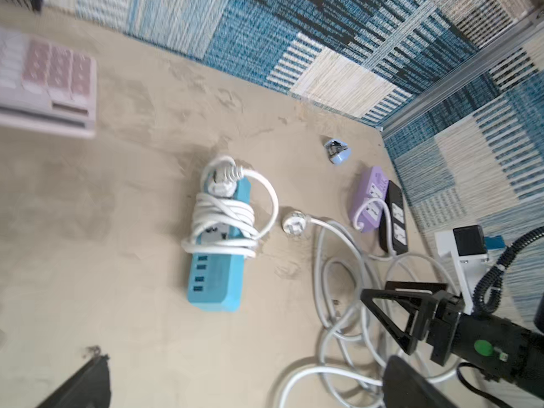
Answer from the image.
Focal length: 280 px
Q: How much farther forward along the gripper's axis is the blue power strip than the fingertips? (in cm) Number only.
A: 16.8
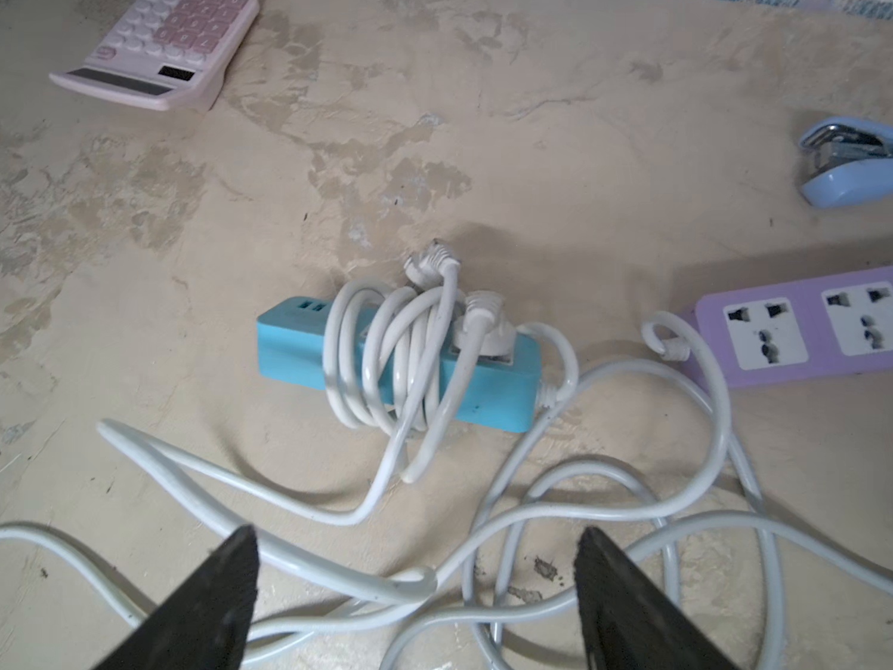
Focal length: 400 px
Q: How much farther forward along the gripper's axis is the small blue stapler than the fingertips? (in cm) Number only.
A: 19.1
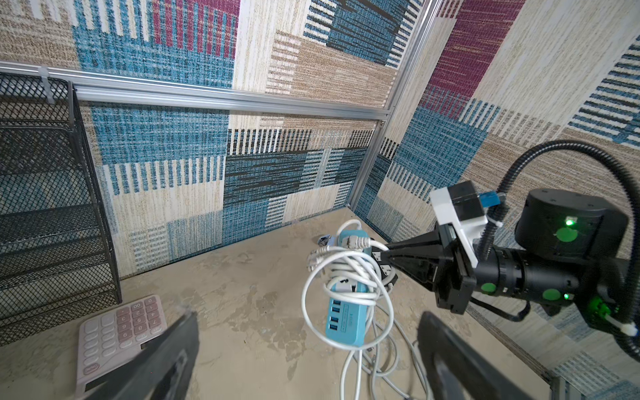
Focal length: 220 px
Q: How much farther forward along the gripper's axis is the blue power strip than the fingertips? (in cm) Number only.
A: 14.4
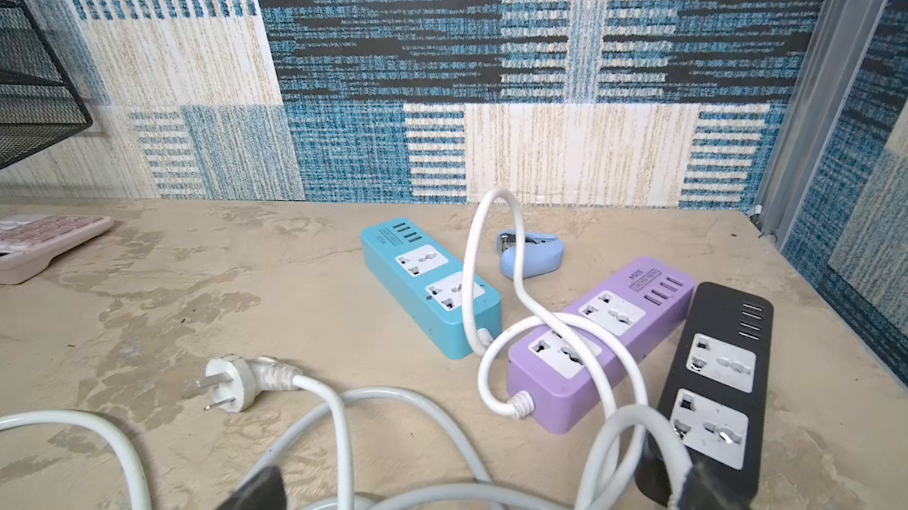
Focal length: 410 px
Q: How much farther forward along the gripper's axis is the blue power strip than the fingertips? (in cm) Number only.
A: 23.7
